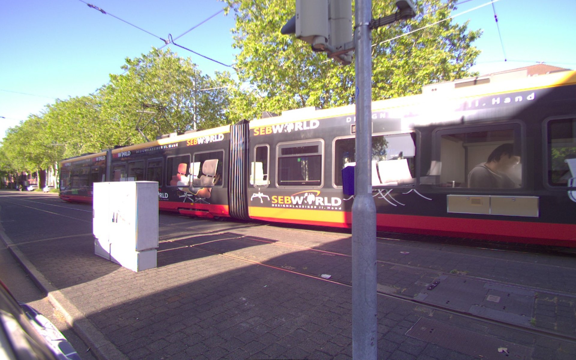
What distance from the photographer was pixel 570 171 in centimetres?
515

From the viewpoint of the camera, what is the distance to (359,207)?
23.3ft

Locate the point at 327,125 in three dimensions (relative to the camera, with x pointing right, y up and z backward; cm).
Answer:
(115, 134, -778)

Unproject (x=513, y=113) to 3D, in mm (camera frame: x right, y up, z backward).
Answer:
(4308, 1186, -5612)

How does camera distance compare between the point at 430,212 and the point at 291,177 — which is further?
the point at 291,177

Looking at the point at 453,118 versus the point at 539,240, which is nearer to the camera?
the point at 539,240

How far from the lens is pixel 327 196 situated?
7668 millimetres

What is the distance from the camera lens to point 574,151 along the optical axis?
5.12 meters

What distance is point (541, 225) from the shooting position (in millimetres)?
5311

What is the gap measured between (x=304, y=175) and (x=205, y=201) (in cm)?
365

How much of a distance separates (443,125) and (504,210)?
193cm

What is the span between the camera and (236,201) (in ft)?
31.3

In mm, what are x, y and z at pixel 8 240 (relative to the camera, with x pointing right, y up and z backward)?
(-7226, -1577, -7868)

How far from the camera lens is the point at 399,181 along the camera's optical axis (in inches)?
264

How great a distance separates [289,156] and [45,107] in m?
72.7

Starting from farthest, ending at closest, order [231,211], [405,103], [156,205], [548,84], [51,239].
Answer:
1. [231,211]
2. [51,239]
3. [405,103]
4. [548,84]
5. [156,205]

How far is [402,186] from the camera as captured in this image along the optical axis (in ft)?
21.9

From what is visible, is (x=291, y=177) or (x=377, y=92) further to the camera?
(x=291, y=177)

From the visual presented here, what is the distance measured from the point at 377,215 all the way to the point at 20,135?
78.5 meters

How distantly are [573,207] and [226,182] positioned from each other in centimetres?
851

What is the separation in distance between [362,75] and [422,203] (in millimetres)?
5263

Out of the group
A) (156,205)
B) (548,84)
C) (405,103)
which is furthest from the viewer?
(405,103)

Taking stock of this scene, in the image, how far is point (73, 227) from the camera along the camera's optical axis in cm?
979
